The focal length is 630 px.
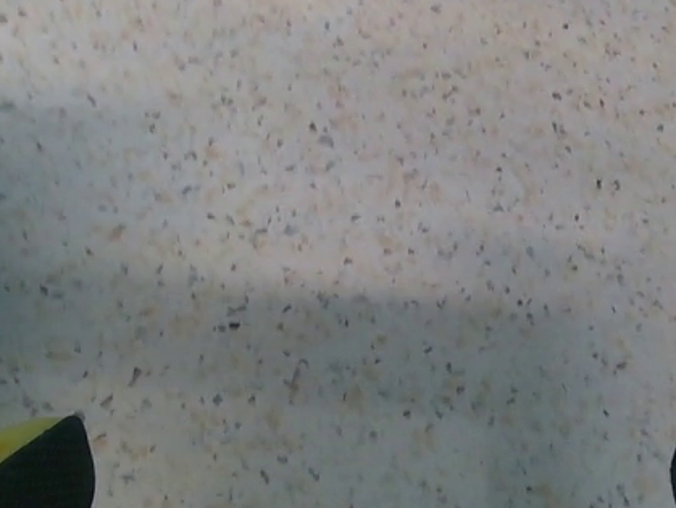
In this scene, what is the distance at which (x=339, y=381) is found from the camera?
172 millimetres

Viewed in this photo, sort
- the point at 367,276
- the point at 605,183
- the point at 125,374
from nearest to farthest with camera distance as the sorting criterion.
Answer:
the point at 125,374
the point at 367,276
the point at 605,183

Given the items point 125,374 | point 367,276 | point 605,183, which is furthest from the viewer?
point 605,183

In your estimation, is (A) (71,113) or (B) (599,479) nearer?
(B) (599,479)

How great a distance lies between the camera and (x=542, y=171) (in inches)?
8.37

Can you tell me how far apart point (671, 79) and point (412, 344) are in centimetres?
16.1

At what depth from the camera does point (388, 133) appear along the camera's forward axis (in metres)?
0.212

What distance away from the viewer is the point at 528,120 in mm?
223

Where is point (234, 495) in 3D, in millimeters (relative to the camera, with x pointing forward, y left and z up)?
(156, 25, -58)

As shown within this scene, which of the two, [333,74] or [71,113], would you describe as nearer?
[71,113]

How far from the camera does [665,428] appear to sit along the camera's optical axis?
0.577 feet

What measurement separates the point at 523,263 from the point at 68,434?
0.468 feet

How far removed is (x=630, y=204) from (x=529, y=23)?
8.8 cm

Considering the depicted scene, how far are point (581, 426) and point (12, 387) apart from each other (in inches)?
5.87

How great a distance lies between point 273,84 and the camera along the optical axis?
21.6 centimetres

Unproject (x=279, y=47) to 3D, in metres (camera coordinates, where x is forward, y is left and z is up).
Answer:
(0.225, 0.021, 0.074)

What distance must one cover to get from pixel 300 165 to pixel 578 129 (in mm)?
103

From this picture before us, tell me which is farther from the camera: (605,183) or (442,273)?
(605,183)

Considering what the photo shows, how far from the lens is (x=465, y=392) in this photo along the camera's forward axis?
0.174 m

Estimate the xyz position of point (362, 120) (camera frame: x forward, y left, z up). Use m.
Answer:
(0.214, -0.008, 0.046)

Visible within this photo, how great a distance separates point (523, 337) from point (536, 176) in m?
0.060

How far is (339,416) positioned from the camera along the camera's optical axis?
6.60 inches

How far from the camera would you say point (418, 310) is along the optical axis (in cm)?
18.4
